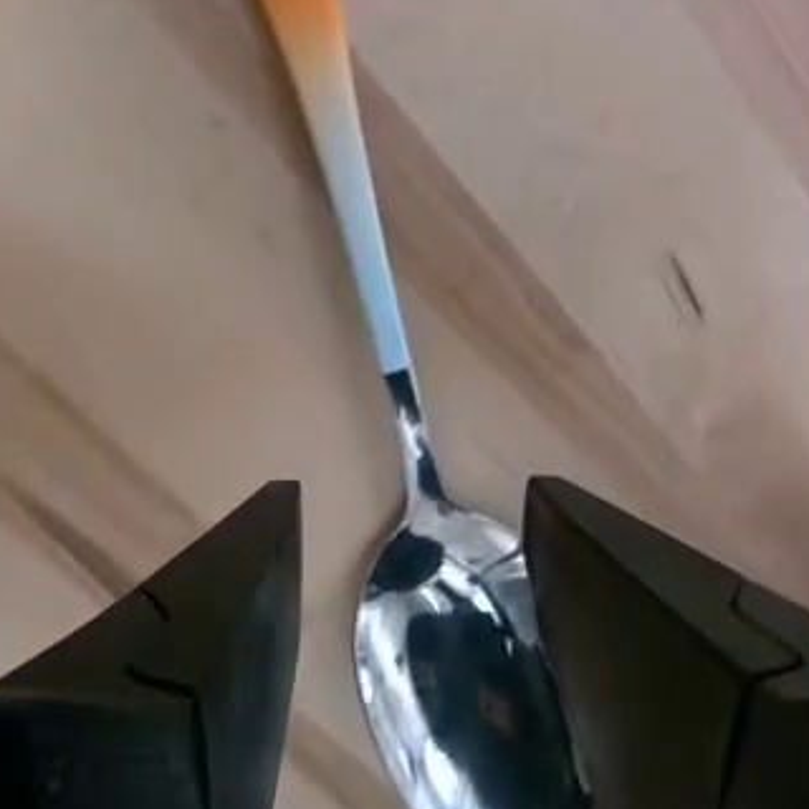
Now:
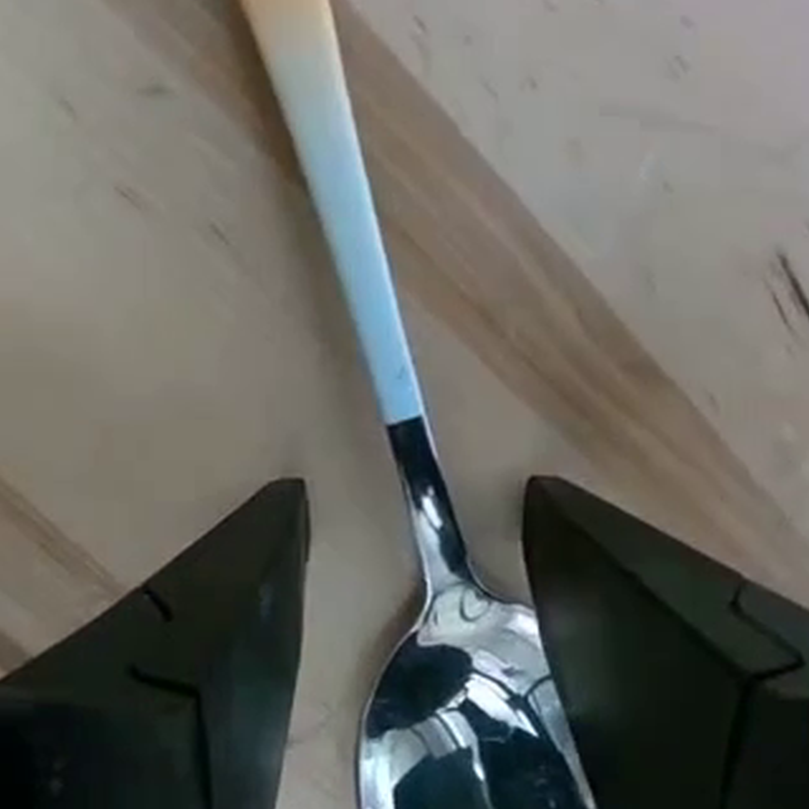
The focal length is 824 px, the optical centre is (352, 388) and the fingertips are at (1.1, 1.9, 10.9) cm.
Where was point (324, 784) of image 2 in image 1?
[324, 662]
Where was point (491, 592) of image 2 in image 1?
[458, 504]
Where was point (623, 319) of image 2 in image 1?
[559, 300]
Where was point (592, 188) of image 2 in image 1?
[536, 204]
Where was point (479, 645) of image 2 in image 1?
[449, 540]
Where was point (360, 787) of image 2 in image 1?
[356, 649]
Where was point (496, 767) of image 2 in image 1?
[467, 632]
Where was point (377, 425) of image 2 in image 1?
[376, 378]
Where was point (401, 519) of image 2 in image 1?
[390, 450]
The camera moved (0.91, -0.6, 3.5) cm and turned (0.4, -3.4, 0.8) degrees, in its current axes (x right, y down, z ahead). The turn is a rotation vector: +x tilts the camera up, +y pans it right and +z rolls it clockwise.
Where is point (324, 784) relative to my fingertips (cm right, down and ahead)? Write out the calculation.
Match in image 1: (324, 662)
Lens distortion: small
Without the rotation = (324, 662) rotated by (-0.4, 3.4, -0.8) degrees = (377, 668)
Shift in y = 668 - 784 = -116 px
Pixels from centre = 668 - 388 = 280 px
Depth = (focal length · move down - pixels from centre · move ahead) / shift = (824 · (-0.6) - 280 · 3.5) / (-116) = (-494.4 - 980) / (-116) = -1474.4 / (-116) = 12.7 cm
Right of the camera = (x - centre x) · depth / focal length = (324 - 352) · 12.7 / 824 = -0.4 cm
Down from the camera = (y - centre y) · depth / focal length = (784 - 388) · 12.7 / 824 = 6.1 cm
Offset = (right, down, depth) - fingertips = (-0.4, 6.1, 12.7) - (1.1, 1.9, 10.9) = (-1.5, 4.2, 1.8) cm
Is that point where the fingertips would close? no
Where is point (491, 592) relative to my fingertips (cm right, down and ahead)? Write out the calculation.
Match in image 1: (458, 504)
Lens distortion: small
Without the rotation = (458, 504) rotated by (-0.4, 3.4, -0.8) degrees = (510, 509)
Shift in y = 509 - 592 = -83 px
Pixels from centre = 509 - 388 = 121 px
Depth = (focal length · move down - pixels from centre · move ahead) / shift = (824 · (-0.6) - 121 · 3.5) / (-83) = (-494.4 - 423.5) / (-83) = -917.9 / (-83) = 11.1 cm
Right of the camera = (x - centre x) · depth / focal length = (491 - 352) · 11.1 / 824 = 1.9 cm
Down from the camera = (y - centre y) · depth / focal length = (592 - 388) · 11.1 / 824 = 2.7 cm
Offset = (right, down, depth) - fingertips = (1.9, 2.7, 11.1) - (1.1, 1.9, 10.9) = (0.8, 0.8, 0.2) cm
Is that point where the fingertips would close? yes
